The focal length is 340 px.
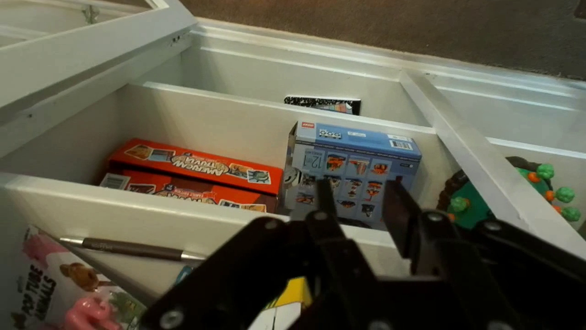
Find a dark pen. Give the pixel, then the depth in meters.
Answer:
(133,248), 0.301 meters

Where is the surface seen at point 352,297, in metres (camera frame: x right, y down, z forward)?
(0.013, 0.030, 0.078)

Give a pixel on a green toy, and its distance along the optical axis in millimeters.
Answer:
(471, 202), 538 millimeters

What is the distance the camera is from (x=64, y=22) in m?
0.648

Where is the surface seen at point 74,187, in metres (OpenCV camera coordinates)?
(-0.193, 0.019, 0.294)

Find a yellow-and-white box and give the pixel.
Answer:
(293, 295)

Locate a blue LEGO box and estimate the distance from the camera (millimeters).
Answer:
[359, 138], 504 millimeters

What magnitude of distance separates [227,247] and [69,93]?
0.394 meters

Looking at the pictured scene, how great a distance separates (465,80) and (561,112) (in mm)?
240

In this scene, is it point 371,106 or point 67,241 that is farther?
point 371,106

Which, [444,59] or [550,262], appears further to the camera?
[444,59]

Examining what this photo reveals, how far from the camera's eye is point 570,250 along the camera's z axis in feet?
0.903

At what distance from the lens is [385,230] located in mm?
563

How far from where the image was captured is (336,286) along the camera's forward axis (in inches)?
3.31

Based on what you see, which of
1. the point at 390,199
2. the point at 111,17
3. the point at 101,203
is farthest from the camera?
the point at 111,17

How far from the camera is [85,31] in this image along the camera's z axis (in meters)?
0.437

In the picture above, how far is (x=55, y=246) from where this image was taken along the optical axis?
0.306 m

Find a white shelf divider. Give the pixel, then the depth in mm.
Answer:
[480, 156], 412 mm

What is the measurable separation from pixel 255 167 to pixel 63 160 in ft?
0.879

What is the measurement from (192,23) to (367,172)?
516mm

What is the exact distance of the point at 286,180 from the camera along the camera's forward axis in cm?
52.7

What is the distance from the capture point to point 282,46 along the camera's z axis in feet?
2.559
